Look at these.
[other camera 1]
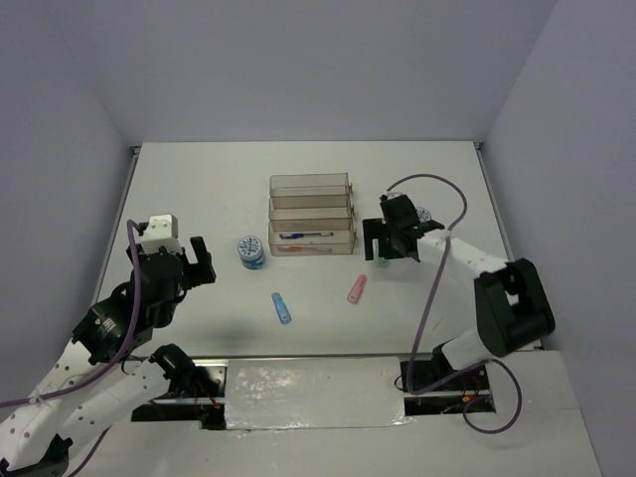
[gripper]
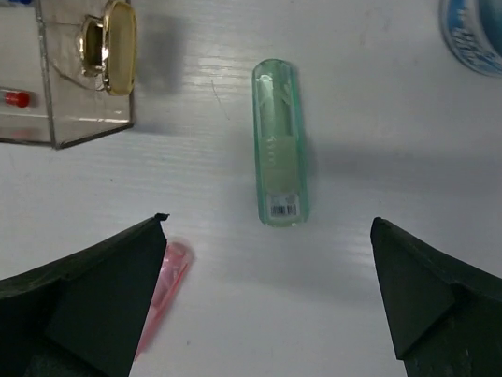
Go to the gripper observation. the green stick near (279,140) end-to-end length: 8.6 cm.
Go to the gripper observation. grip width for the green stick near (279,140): 2.6 cm.
